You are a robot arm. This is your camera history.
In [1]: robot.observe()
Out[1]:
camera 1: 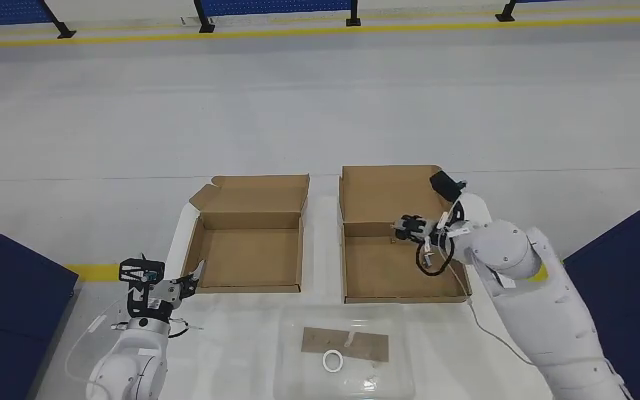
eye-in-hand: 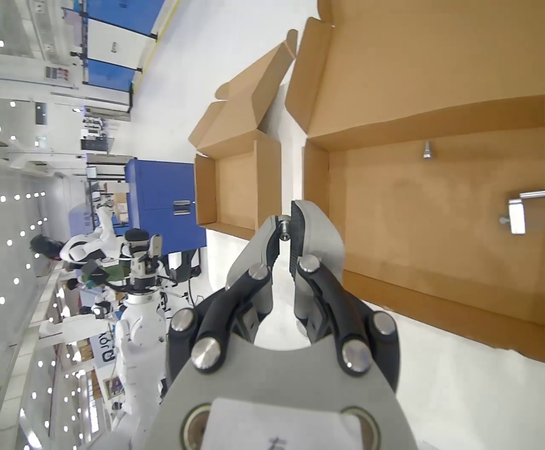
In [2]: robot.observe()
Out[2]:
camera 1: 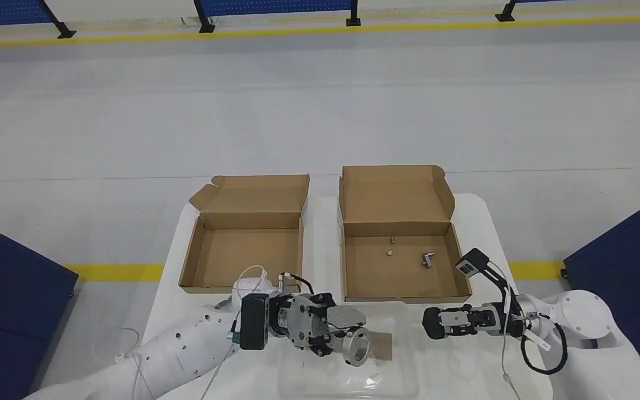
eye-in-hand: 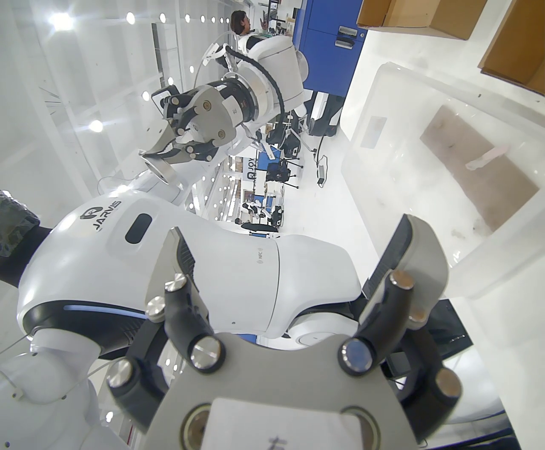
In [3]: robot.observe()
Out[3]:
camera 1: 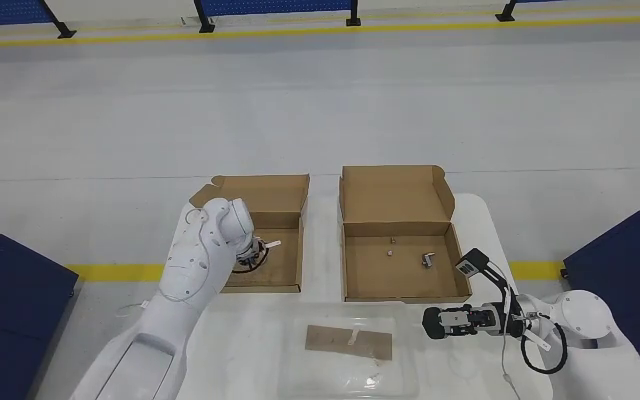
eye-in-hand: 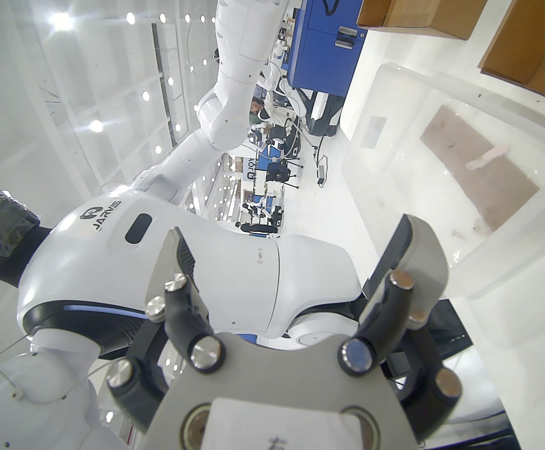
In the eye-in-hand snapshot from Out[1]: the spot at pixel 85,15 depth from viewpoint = 105.9 inches
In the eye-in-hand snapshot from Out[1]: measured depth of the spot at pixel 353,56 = 11.1 inches
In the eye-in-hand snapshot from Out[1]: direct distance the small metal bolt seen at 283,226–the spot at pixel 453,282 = 10.0 inches
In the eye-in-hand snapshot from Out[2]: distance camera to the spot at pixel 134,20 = 126.4 inches
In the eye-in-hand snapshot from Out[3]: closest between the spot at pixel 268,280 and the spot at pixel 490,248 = the spot at pixel 490,248
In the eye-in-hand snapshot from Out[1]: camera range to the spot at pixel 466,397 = 9.3 inches
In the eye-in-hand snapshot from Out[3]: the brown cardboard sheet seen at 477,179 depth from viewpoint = 9.7 inches
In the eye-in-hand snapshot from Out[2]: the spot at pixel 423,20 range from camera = 13.5 inches
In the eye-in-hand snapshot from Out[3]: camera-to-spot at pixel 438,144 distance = 12.1 inches
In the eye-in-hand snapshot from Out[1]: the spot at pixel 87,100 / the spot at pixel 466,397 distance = 267.3 inches
